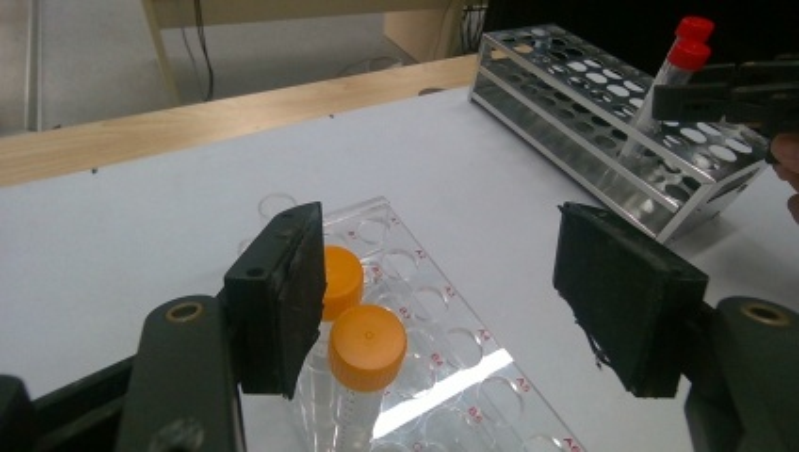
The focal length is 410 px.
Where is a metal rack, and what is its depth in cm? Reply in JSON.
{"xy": [603, 104], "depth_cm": 32.1}
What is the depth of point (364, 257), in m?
0.190
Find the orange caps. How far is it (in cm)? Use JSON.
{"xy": [368, 336], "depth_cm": 10.6}
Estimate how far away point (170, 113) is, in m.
0.400
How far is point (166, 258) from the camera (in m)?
0.258
